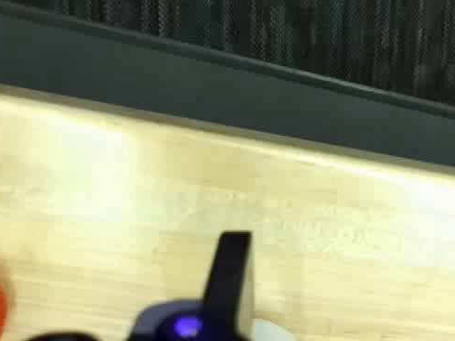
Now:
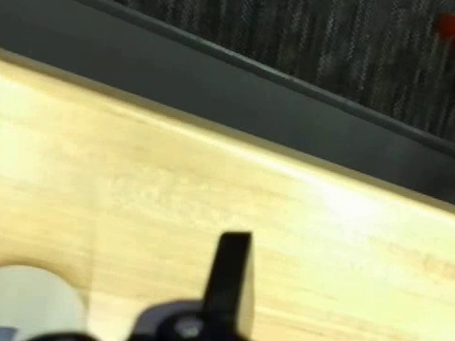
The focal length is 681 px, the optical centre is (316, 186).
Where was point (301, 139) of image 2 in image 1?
[406, 152]
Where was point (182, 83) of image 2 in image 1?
[284, 115]
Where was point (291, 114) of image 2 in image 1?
[393, 129]
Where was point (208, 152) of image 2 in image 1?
[393, 183]
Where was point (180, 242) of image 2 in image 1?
[376, 273]
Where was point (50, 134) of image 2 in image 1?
[248, 189]
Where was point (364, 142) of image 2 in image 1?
out of view
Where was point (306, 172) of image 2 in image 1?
out of view
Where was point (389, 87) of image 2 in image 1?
out of view
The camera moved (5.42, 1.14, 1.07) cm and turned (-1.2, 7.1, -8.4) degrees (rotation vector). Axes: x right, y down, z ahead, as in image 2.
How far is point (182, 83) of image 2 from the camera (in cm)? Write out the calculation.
In image 1: (284, 115)
Lens distortion: small
Without the rotation = (284, 115) rotated by (1.2, -7.1, 8.4) degrees = (211, 89)
Parallax in x = 211 - 182 = 29 px
Pixels from centre = 211 - 316 = -105 px
Depth = (focal length * move right - pixels from centre * move ahead) / parallax = (681 * 5.42 - (-105) * 1.07) / 29 = (3691.02 - (-112.35)) / 29 = 3803.37 / 29 = 131.2 cm
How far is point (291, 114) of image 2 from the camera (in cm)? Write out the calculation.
In image 1: (393, 129)
Lens distortion: small
Without the rotation = (393, 129) rotated by (1.2, -7.1, 8.4) degrees = (317, 121)
Parallax in x = 317 - 291 = 26 px
Pixels from centre = 317 - 316 = 1 px
Depth = (focal length * move right - pixels from centre * move ahead) / parallax = (681 * 5.42 - 1 * 1.07) / 26 = (3691.02 - 1.07) / 26 = 3689.95 / 26 = 141.9 cm
